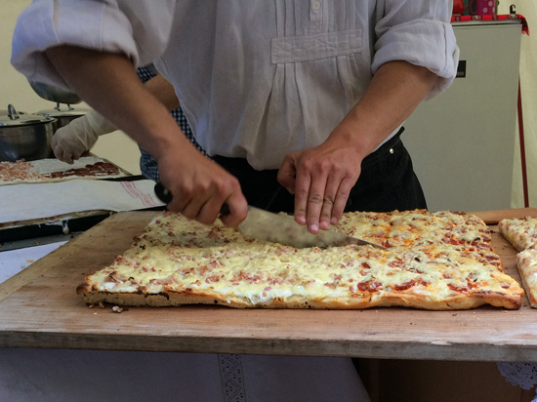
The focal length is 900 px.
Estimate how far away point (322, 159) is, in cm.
117.3
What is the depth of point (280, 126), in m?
1.272
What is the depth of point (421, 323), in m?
1.036
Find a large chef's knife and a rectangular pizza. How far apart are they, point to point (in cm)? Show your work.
Large chef's knife: at (279, 227), depth ≈ 125.3 cm
Rectangular pizza: at (312, 272), depth ≈ 114.1 cm
Offset across the image ≈ 7.4 cm
Depth offset = 125.3 - 114.1 = 11.2 cm
Distance = √(offset across the image² + depth offset²) = √(7.4² + 11.2²) = 13.4 cm
